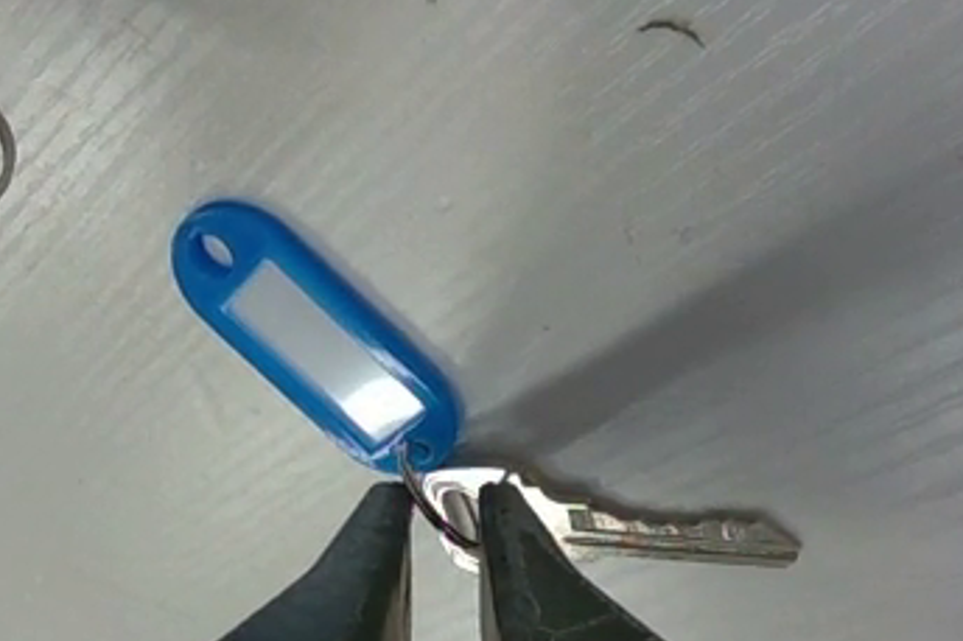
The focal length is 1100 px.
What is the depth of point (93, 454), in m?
0.19
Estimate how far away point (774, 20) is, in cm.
10.8
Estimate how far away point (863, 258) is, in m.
0.12
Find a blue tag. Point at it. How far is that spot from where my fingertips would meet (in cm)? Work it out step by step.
Where the fingertips would meet: at (445, 502), depth ≈ 14.9 cm
Blue tag: at (256, 284), depth ≈ 15.2 cm
Forward = object depth - fingertip depth = 15.2 - 14.9 = 0.3 cm
Right of the fingertips ≈ -2.6 cm
Down from the fingertips ≈ -3.0 cm
Total distance = √(forward² + right² + down²) = √(0.3² + (-2.6)² + (-3.0)²) = 4.0 cm
